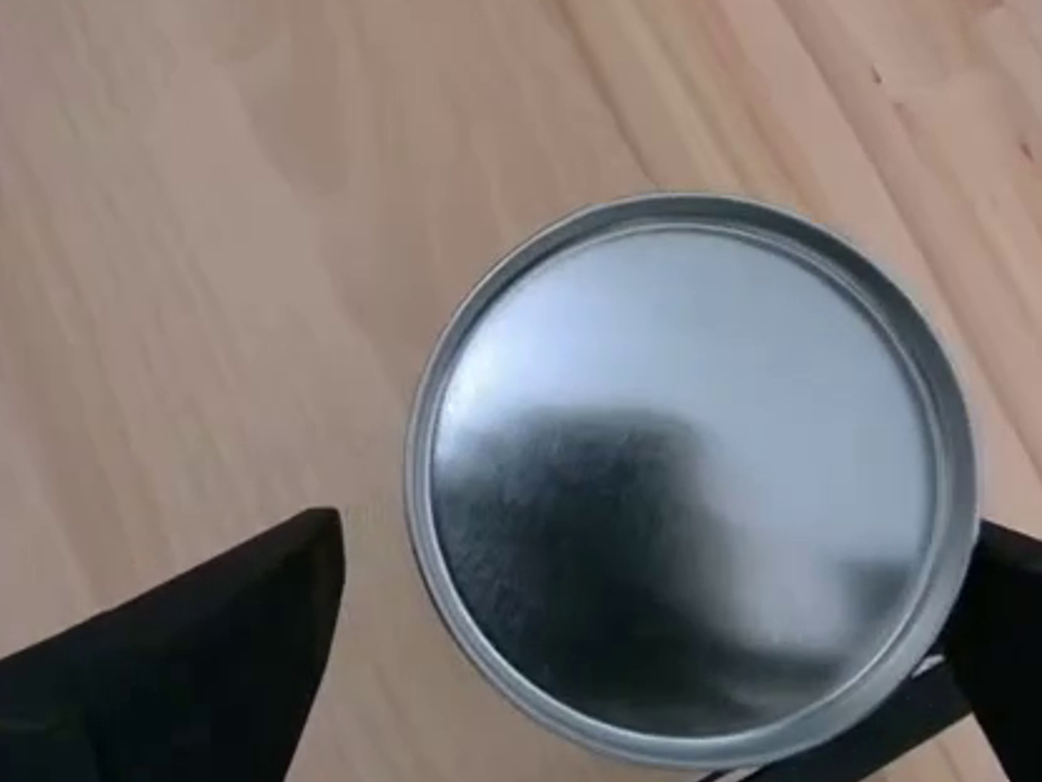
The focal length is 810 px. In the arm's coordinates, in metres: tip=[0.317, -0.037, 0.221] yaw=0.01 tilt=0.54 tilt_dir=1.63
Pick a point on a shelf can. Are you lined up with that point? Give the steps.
Shelf can: pixel (695, 467)
Going straight down, the gripper lands at: (641, 537)
Gap right in the picture: about 0.005 m
Gap up in the picture: about 0.007 m
Picture right, in the arm's axes = (cos(yaw), sin(yaw)) = (cos(0.01), sin(0.01)) = (1.000, 0.010)
Picture up, in the arm's axes = (-sin(yaw), cos(yaw)) = (-0.010, 1.000)
Move = gap right * picture right + gap up * picture up = 0.005 * (1.000, 0.010) + 0.007 * (-0.010, 1.000) = (0.005, 0.007) m
Goal = tip + move = (0.317, -0.037) + (0.005, 0.007) = (0.322, -0.030) m
Distance to move = sqrt(0.005^2 + 0.007^2) = 0.009 m
Lined up (within 0.02 m)? 0.009 < 0.02, so yes
